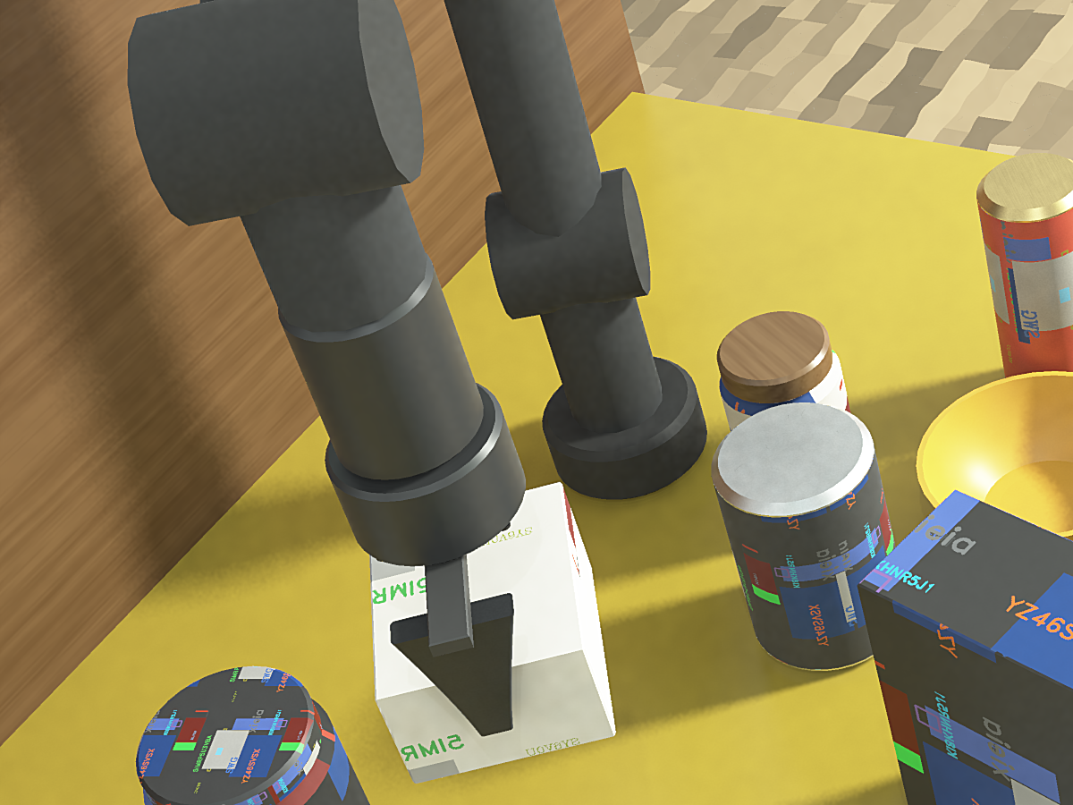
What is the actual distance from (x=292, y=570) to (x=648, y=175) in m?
0.364

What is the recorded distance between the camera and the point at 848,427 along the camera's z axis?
100.1cm

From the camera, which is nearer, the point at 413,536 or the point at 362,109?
the point at 362,109

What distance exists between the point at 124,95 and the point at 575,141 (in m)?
0.236

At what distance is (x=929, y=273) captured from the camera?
4.090 ft

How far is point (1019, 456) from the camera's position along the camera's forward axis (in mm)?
1107

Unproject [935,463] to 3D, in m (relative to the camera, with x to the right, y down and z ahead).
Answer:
(0.195, 0.030, 1.088)

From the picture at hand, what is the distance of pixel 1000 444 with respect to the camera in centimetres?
110.8

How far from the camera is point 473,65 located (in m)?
1.035

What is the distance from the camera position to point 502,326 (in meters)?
1.311

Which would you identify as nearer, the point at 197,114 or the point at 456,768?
the point at 197,114

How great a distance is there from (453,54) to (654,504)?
32.2 cm

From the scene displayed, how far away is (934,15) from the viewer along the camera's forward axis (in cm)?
280.7

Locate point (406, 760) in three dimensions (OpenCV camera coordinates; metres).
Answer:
(-0.045, 0.125, 0.776)

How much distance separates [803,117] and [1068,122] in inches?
12.77

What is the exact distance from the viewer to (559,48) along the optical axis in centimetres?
103.8

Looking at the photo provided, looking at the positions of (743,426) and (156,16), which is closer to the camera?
(156,16)
